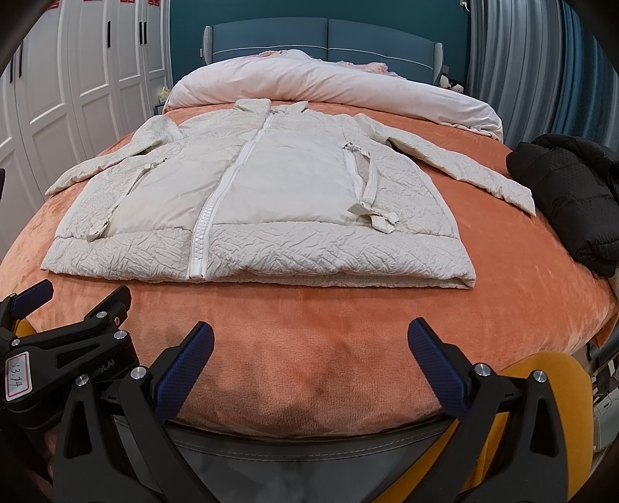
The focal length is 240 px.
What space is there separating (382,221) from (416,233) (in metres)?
0.036

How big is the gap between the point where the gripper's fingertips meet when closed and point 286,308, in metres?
0.039

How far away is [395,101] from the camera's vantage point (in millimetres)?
790

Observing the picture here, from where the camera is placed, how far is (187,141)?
39.2 centimetres

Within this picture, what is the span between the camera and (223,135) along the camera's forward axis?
0.403 metres

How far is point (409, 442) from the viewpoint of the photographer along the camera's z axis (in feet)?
0.349

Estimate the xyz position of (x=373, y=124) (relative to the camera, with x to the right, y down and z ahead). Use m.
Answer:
(0.128, -0.254, 0.420)

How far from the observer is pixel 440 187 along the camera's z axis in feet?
1.068

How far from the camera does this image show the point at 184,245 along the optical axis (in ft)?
0.532

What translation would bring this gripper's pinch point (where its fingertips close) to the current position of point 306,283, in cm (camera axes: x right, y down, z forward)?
(-0.3, -1.2, 4.3)

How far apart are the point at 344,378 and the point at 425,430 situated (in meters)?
0.073

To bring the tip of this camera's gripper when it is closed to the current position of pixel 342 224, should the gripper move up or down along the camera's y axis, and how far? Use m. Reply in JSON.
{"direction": "up", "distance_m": 0.056}

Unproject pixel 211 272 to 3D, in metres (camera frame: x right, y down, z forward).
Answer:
(-0.068, 0.015, 0.154)

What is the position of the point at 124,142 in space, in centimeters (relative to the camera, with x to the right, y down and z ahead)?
(-59.5, -34.7, 52.7)

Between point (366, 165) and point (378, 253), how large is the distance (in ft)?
0.511

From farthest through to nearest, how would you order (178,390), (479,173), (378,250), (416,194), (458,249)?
(479,173), (416,194), (458,249), (378,250), (178,390)

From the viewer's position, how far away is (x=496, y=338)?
0.141 meters

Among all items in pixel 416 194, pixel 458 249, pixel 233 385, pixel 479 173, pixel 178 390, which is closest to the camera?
pixel 178 390

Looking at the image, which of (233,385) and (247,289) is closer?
(233,385)

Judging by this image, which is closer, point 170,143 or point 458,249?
point 458,249

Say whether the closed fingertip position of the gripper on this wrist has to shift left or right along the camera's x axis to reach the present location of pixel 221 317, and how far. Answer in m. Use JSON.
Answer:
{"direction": "left", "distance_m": 0.064}

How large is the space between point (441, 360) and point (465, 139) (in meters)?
0.963

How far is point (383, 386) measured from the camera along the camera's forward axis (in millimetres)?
125

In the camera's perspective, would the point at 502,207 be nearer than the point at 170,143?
Yes

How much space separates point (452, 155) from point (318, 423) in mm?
513

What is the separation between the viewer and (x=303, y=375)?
0.429ft

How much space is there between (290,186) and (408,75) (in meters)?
1.912
